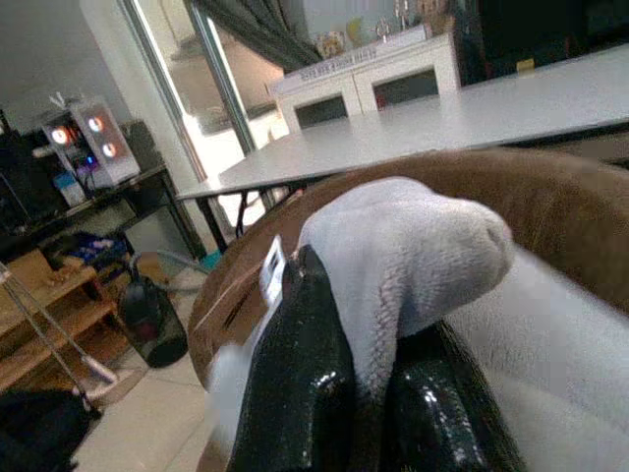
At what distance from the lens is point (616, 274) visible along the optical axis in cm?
44.3

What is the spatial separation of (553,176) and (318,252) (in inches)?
23.00

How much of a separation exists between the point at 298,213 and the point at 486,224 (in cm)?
73.0

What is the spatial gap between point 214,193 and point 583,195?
873mm

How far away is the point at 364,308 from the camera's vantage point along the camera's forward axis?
6.0 centimetres

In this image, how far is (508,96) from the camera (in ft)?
3.034

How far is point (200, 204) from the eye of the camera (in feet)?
3.980

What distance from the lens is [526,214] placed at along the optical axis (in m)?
0.564

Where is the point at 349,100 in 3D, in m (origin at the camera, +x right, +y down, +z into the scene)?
(0.121, -0.473, 1.434)

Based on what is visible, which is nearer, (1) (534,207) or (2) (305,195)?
(1) (534,207)

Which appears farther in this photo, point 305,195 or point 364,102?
point 364,102

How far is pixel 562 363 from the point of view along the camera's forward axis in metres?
0.100

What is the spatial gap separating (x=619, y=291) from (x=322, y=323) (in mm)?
504

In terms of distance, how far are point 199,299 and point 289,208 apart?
9.79 inches

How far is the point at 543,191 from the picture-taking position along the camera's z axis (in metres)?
0.554

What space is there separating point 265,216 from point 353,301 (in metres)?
0.773

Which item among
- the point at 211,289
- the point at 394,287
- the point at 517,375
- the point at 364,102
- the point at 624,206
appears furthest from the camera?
the point at 364,102

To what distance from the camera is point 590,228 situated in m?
0.483

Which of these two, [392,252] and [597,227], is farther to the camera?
[597,227]

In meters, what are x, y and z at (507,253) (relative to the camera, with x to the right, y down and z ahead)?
(0.031, 0.004, 0.064)

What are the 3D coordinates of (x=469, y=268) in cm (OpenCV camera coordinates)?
(2.3, 0.6, 6.0)

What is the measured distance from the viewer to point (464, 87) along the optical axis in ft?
4.060

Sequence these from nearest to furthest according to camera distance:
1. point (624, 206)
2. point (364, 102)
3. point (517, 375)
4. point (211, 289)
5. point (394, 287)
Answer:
1. point (394, 287)
2. point (517, 375)
3. point (624, 206)
4. point (211, 289)
5. point (364, 102)
